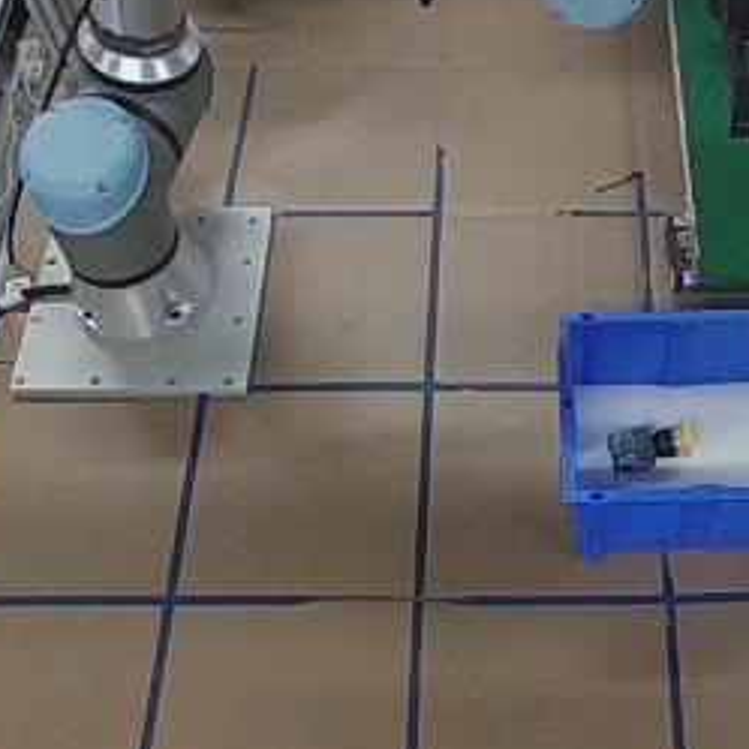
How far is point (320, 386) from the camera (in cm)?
118.2
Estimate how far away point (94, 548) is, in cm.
108.7
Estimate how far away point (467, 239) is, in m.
1.280
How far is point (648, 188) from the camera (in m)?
1.311
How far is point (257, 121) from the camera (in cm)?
137.1
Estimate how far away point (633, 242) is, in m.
1.272
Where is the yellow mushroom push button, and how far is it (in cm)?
(633, 449), 107.9 cm
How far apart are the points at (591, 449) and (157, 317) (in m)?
0.478
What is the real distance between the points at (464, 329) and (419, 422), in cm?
12.8
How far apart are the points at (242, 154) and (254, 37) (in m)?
0.208
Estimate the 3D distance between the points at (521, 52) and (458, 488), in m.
0.632
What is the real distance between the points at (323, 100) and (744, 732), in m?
0.914
